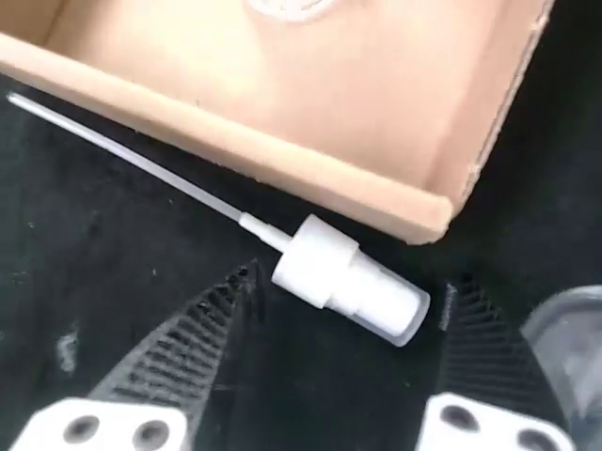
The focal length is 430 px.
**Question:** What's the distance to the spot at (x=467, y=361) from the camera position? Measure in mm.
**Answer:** 91mm.

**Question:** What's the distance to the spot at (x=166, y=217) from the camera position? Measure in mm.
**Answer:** 144mm.

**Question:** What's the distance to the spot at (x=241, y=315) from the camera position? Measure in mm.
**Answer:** 111mm.

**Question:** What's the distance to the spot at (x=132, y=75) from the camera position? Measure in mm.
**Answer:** 153mm.

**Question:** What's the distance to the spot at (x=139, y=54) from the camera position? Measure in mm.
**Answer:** 153mm.

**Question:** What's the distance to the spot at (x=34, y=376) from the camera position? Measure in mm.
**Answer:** 150mm.

